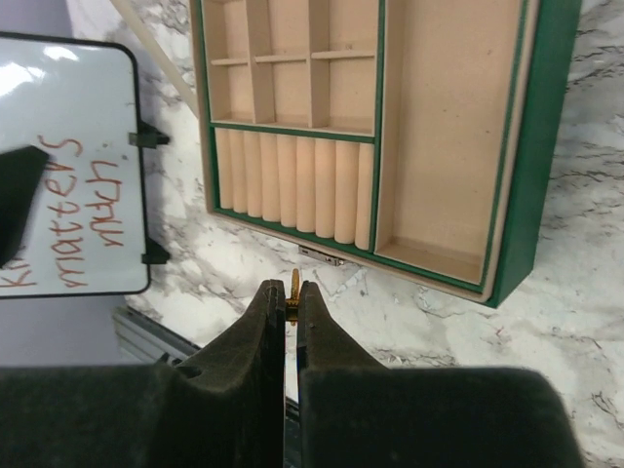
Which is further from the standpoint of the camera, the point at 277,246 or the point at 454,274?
the point at 277,246

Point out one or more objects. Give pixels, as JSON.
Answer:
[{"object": "gold ring", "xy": [293, 282]}]

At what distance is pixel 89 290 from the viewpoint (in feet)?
1.720

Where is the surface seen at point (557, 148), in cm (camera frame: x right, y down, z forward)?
(12.7, -4.4, 21.9)

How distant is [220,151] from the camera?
31.4 cm

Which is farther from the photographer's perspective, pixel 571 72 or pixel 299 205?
pixel 299 205

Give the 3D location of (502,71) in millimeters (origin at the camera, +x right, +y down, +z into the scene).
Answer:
(86, -73, 190)

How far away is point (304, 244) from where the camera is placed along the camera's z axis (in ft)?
0.893

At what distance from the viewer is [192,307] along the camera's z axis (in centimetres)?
52.6

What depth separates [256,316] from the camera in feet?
0.347

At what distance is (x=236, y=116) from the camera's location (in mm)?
304

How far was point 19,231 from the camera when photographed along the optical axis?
0.226 meters

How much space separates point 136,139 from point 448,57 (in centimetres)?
35.1

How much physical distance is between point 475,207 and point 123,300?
647 mm

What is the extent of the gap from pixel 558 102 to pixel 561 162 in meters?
0.032

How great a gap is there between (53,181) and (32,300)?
26.3 cm

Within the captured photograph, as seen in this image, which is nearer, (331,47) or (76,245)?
(331,47)

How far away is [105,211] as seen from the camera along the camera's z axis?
1.589 ft
